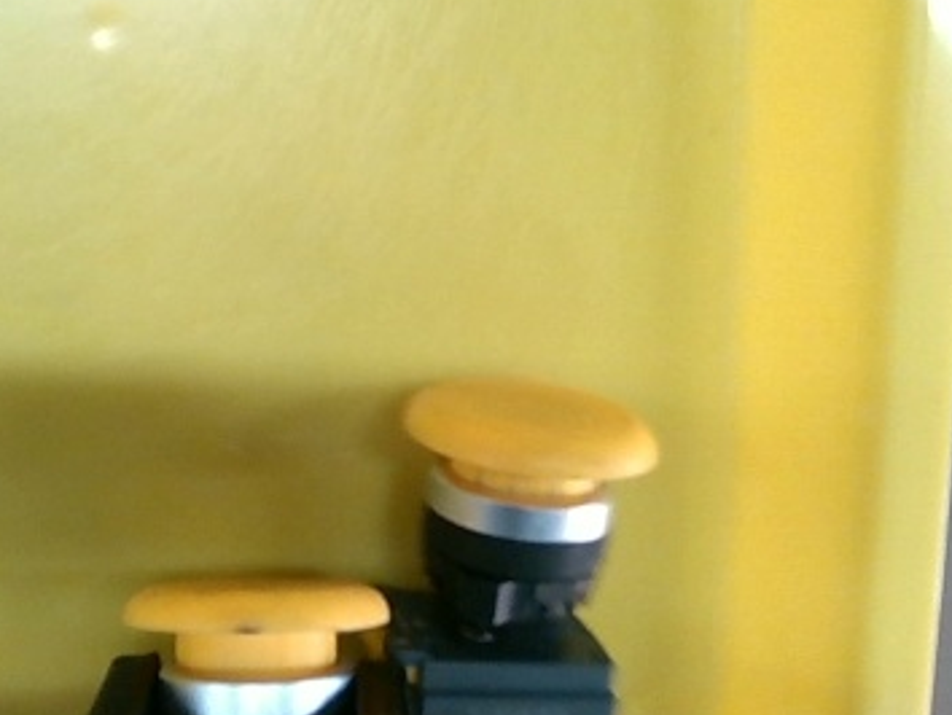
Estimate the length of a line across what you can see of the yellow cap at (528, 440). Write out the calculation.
Actual size ≈ 4.0 cm
Opposite edges: (403, 420), (655, 462)
Apparent size = sqrt((655 - 403)^2 + (462 - 420)^2) = 255 px
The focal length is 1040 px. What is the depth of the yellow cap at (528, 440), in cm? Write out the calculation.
Depth = focal length * actual size / apparent size = 1040 * 4.0 / 255 = 16.3 cm
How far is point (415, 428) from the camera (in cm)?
17.1
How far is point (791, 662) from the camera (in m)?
0.192
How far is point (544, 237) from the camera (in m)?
0.198
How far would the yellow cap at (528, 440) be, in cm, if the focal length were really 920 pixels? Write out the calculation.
Depth = focal length * actual size / apparent size = 920 * 4.0 / 255 = 14.4 cm
